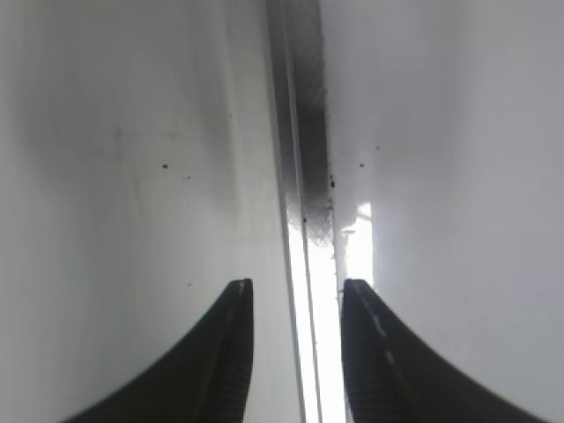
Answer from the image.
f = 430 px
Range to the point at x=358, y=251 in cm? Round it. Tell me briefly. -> The z-distance from the camera to the point at x=358, y=251 is 15 centimetres.
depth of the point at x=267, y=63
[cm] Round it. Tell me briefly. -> The point at x=267, y=63 sits 14 centimetres from the camera.
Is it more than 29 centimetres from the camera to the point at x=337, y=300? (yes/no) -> No.
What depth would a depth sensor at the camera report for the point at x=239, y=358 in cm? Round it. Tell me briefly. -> The z-distance from the camera to the point at x=239, y=358 is 10 centimetres.
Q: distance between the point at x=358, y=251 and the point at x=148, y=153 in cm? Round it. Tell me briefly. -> The 3D distance between the point at x=358, y=251 and the point at x=148, y=153 comes to 8 centimetres.
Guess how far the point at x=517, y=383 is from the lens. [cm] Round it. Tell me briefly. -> Measured from the camera, the point at x=517, y=383 is 17 centimetres away.
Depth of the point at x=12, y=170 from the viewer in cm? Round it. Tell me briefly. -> The point at x=12, y=170 sits 15 centimetres from the camera.
